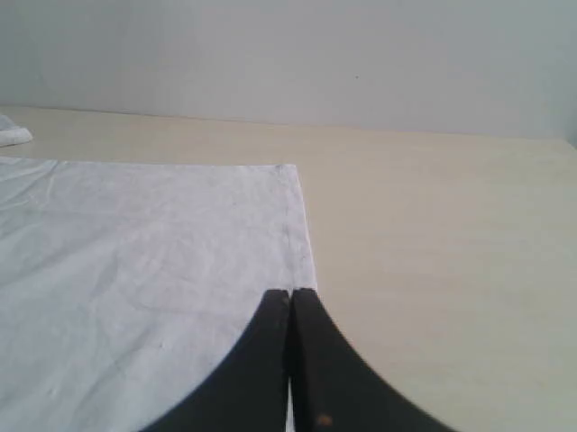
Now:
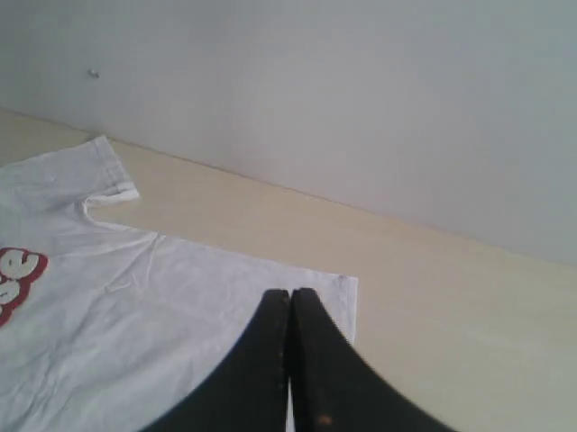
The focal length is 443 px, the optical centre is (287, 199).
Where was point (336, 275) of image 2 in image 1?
[272, 166]
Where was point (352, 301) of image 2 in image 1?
[295, 181]
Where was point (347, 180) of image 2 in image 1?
[264, 80]
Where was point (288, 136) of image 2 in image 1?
[190, 33]
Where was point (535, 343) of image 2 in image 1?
[487, 185]
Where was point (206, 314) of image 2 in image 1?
[127, 212]
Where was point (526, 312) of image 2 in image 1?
[471, 167]
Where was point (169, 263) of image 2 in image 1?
[76, 181]
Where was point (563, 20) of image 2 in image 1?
out of view
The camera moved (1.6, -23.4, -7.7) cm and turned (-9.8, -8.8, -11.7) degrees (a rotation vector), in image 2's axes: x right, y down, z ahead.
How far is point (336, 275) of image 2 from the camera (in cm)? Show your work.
Match in image 1: (272, 166)
Lens distortion: small
Without the rotation = (272, 166) rotated by (9.8, 8.8, 11.7) degrees = (356, 92)
Disparity in y = 92 − 275 = -183 px
Pixels from centre = 92 − 199 = -107 px
Depth = (focal length × move down − pixels from centre × move ahead) / disparity = (443 × (-23.4) − (-107) × (-7.7)) / (-183) = (-10366.2 − 823.9) / (-183) = -11190.1 / (-183) = 61.1 cm
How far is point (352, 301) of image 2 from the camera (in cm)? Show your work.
Match in image 1: (295, 181)
Lens distortion: small
Without the rotation = (295, 181) rotated by (9.8, 8.8, 11.7) degrees = (376, 113)
Disparity in y = 113 − 301 = -188 px
Pixels from centre = 113 − 199 = -86 px
Depth = (focal length × move down − pixels from centre × move ahead) / disparity = (443 × (-23.4) − (-86) × (-7.7)) / (-188) = (-10366.2 − 662.2) / (-188) = -11028.4 / (-188) = 58.7 cm
